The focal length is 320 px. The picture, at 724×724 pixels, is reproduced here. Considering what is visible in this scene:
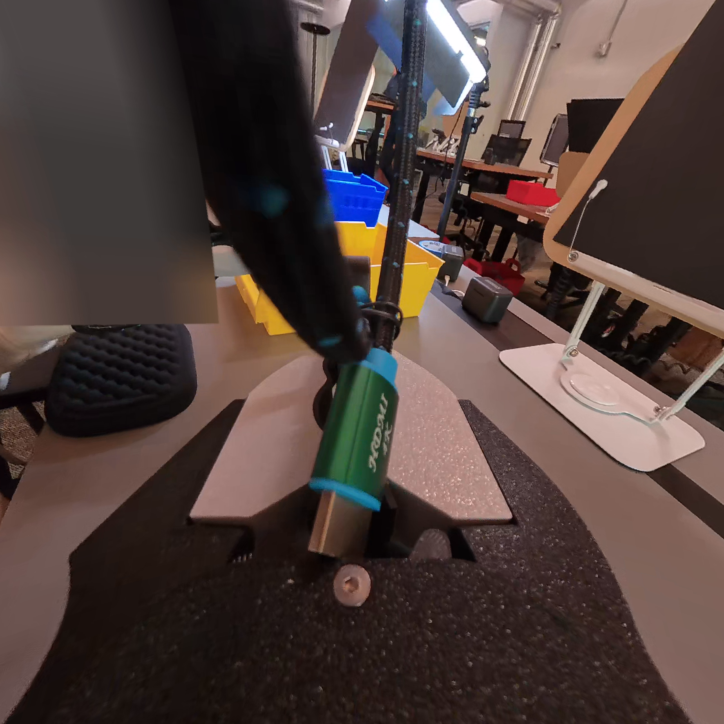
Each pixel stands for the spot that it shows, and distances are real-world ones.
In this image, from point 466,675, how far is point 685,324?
7.025ft

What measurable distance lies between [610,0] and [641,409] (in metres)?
6.123

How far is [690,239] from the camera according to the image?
32.3 cm

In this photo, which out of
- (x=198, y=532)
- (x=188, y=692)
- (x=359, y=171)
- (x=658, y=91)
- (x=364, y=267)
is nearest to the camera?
(x=188, y=692)

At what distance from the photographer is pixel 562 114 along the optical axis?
248.9 centimetres

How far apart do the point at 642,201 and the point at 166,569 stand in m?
0.508

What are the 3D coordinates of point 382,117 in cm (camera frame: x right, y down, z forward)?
(24.7, -297.0, 390.4)

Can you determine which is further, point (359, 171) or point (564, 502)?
point (359, 171)

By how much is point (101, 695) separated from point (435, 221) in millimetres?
4998

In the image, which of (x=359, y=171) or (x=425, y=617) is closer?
(x=425, y=617)

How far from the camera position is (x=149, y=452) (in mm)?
276

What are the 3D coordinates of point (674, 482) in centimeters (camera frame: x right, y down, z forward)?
(33.4, 13.0, 34.2)

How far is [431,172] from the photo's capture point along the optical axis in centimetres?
265.8

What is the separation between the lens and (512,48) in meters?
4.717

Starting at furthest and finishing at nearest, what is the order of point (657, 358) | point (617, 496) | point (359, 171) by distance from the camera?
point (359, 171) > point (657, 358) > point (617, 496)

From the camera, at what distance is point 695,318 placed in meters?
0.309

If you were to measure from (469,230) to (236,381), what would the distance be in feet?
11.436

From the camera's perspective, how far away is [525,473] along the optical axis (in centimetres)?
7.4

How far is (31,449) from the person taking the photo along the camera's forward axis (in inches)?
38.53

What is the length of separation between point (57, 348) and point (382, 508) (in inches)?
19.97

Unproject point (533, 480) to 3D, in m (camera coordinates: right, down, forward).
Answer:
(0.039, 0.027, 0.072)

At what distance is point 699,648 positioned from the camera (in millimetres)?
221

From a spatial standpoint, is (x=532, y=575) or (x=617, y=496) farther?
(x=617, y=496)
